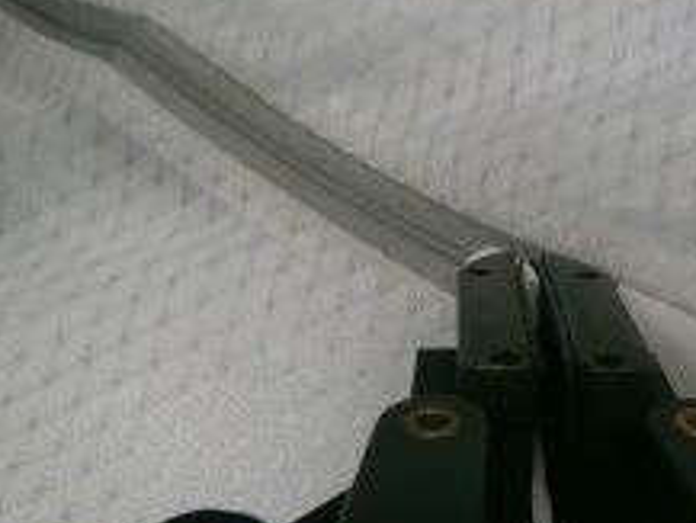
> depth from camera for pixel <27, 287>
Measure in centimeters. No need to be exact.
Approx. 15cm.
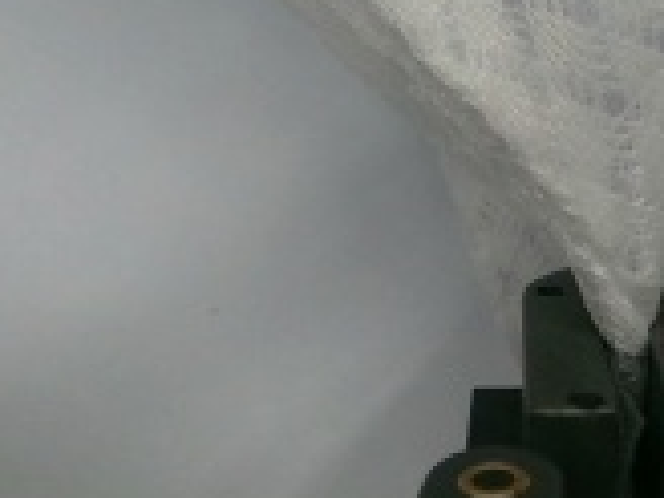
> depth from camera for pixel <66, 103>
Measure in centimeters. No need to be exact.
Approx. 14cm.
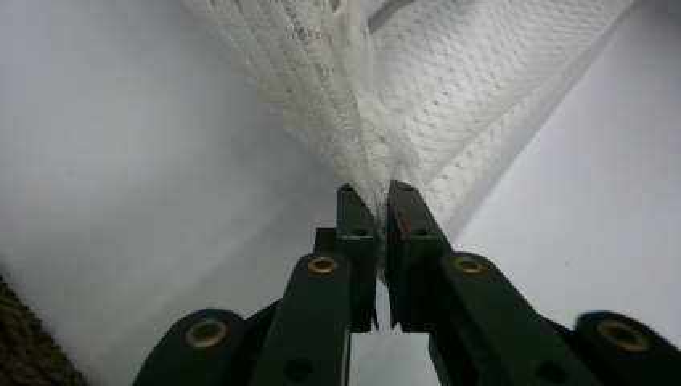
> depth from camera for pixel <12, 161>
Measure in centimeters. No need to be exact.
Approx. 13cm.
